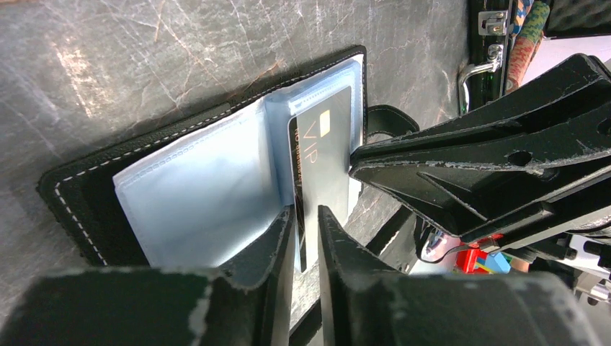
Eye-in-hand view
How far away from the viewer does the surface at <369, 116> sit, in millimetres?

203 millimetres, roughly.

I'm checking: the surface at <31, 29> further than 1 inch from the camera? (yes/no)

Yes.

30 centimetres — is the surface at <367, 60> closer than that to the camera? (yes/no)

Yes.

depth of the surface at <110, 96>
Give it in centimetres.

Roughly 8.6 centimetres.

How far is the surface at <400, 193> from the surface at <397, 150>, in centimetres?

Approximately 2.7 centimetres.

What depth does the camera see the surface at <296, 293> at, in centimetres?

Roughly 20.5 centimetres from the viewpoint.

